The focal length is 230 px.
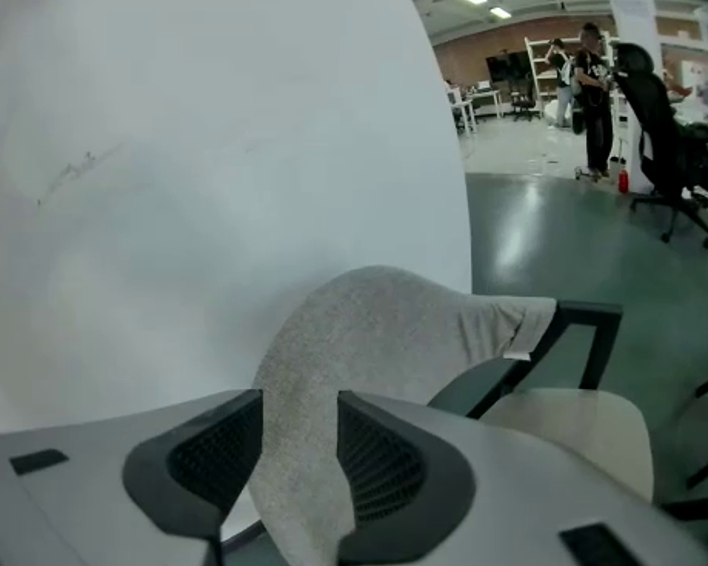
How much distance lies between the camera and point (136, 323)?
217mm

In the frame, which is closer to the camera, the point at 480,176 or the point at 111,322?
the point at 111,322

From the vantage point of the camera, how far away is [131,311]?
210 mm

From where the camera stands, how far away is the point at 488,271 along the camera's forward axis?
1267mm

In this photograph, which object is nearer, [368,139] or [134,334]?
[134,334]

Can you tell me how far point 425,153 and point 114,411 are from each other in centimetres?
80.2

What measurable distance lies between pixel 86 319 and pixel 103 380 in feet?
0.32

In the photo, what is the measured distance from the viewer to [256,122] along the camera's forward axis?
258 mm

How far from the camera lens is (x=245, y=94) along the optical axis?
0.773 ft

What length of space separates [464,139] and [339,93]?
511.6cm

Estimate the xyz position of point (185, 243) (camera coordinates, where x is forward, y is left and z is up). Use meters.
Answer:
(0.241, 0.210, 0.050)

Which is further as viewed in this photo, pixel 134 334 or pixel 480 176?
pixel 480 176

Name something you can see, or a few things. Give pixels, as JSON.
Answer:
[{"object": "backrest", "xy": [340, 336]}]

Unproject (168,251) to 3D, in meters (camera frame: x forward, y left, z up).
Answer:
(0.228, 0.227, 0.039)

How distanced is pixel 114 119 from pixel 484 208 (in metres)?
2.14

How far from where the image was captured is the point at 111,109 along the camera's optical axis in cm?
13.2

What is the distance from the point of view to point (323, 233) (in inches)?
15.20

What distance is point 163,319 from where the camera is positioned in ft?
0.80
